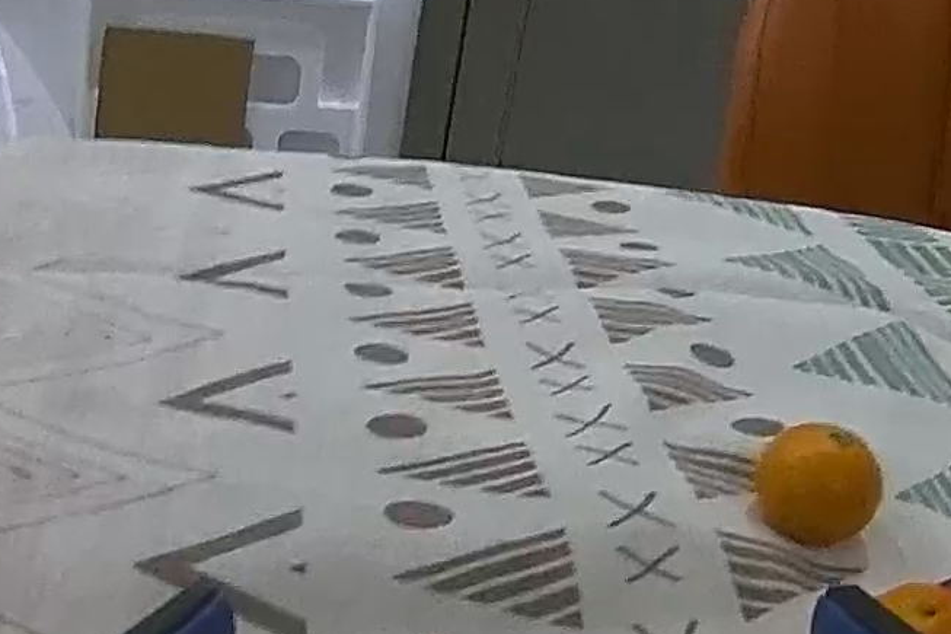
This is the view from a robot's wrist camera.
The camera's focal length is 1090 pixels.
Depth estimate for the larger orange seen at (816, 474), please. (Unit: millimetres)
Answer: 312 millimetres
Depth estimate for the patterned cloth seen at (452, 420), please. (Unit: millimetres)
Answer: 341 millimetres
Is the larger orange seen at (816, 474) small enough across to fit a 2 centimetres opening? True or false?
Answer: false
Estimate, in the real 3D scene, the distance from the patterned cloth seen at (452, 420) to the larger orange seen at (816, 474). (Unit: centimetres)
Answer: 11.4 centimetres
